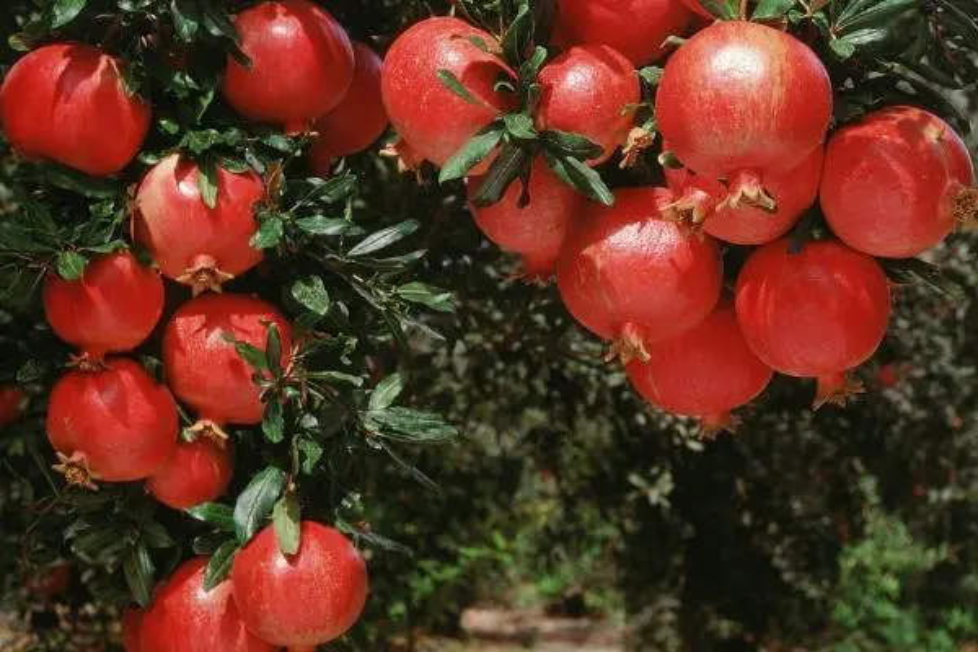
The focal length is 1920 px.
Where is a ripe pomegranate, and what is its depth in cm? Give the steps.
Pixel: (744, 105)
Edges: (659, 85), (827, 124)
Size in pixels = sqrt((827 - 659)^2 + (124 - 85)^2) = 172 px
Real size: about 9.0 cm
Depth = focal length * real size / size in pixels = 1920 * 9.0 / 172 = 100.5 cm
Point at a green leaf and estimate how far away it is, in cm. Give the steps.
Pixel: (258, 502)
Edges: (238, 540), (276, 466)
Size in pixels = sqrt((276 - 238)^2 + (540 - 466)^2) = 83 px
Real size: about 5.0 cm
Depth = focal length * real size / size in pixels = 1920 * 5.0 / 83 = 115.7 cm
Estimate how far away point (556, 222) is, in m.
1.131
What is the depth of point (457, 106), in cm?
109.2
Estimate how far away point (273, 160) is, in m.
1.201
